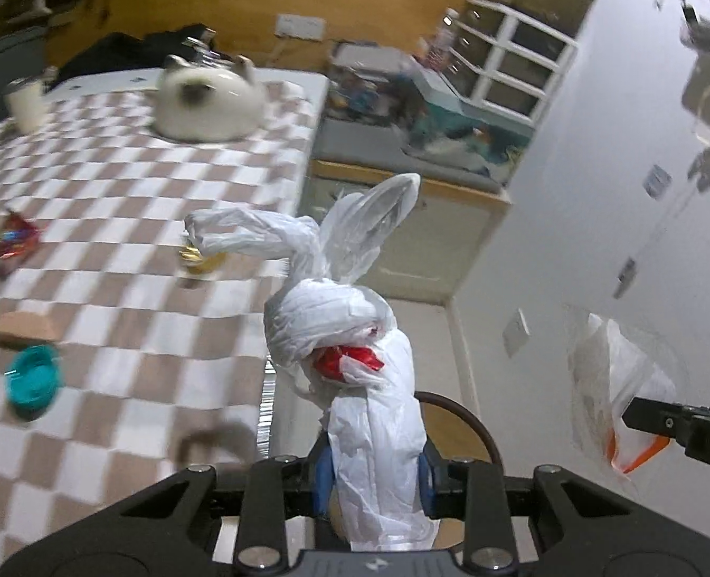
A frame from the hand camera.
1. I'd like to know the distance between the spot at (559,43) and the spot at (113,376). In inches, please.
Approximately 43.0 inches
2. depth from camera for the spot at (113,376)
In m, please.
Approximately 0.244 meters
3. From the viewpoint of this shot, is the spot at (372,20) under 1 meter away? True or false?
False
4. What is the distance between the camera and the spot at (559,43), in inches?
Approximately 29.5 inches
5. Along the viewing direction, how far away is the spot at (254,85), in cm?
Approximately 48.1 centimeters
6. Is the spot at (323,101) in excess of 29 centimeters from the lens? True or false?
True
